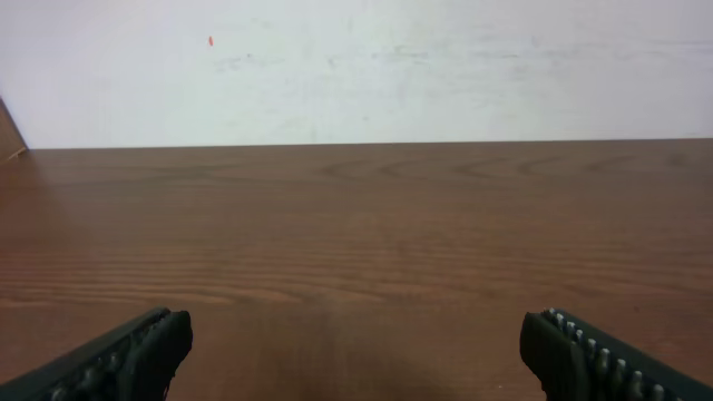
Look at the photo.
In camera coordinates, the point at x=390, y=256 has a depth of 371 mm.
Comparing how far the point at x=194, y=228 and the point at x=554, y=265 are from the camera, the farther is the point at x=194, y=228.
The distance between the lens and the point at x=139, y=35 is 518 mm.
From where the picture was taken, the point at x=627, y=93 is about 579 mm away.
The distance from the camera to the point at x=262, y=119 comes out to 587 mm.
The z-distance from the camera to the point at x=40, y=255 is 377 mm.
